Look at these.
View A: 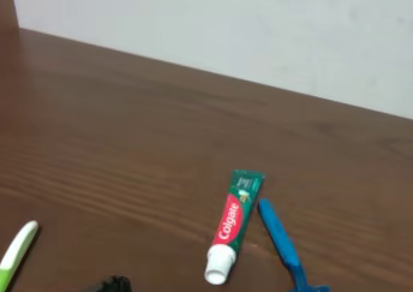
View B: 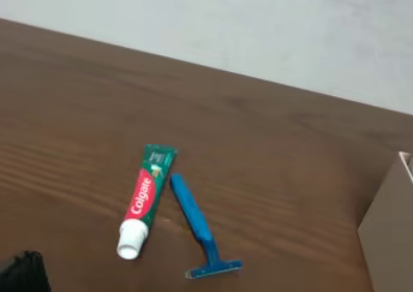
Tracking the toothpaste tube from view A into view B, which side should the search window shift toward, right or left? left
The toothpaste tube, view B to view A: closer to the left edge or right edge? right edge
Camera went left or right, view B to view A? left
